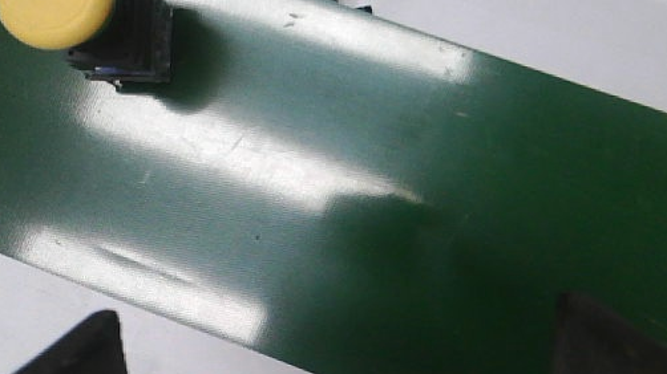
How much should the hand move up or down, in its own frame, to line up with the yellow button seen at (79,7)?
up 4.9 cm
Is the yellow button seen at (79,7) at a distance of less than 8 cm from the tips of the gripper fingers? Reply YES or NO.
NO
